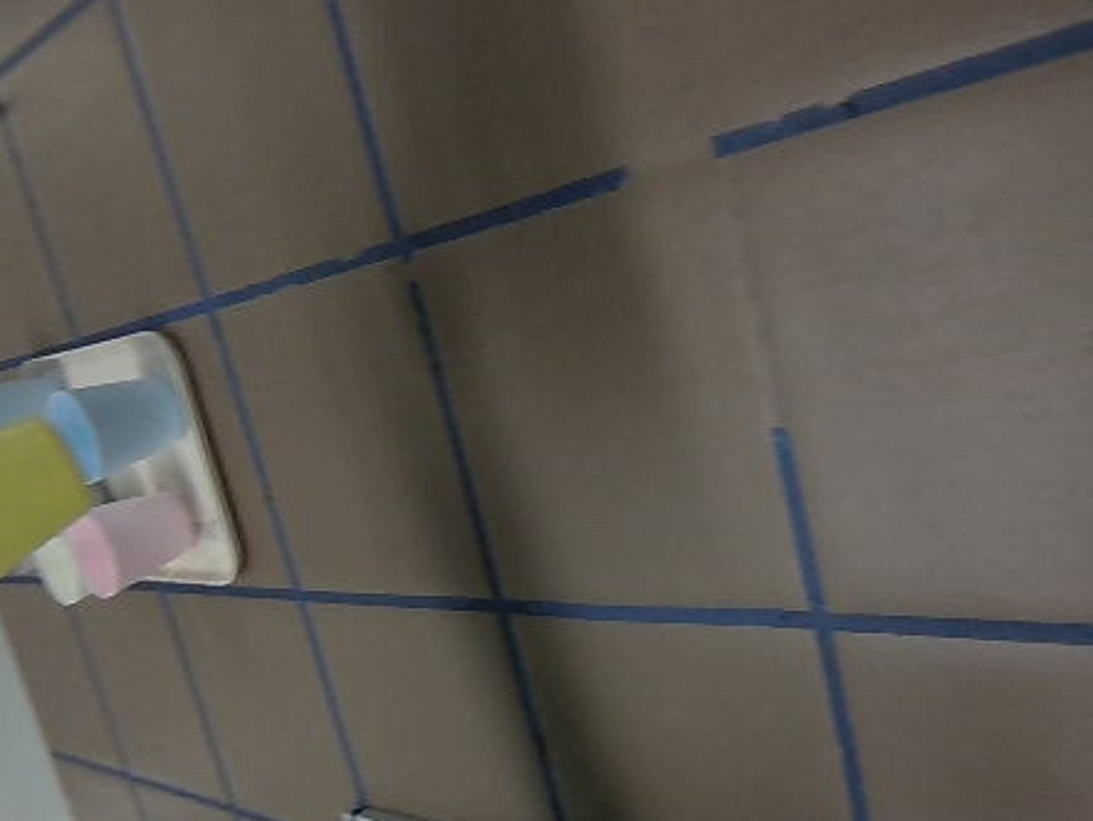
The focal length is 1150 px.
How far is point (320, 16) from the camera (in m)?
0.681
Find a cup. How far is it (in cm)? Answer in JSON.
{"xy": [119, 424], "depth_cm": 89.8}
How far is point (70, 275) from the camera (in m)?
1.006
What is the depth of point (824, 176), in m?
0.500
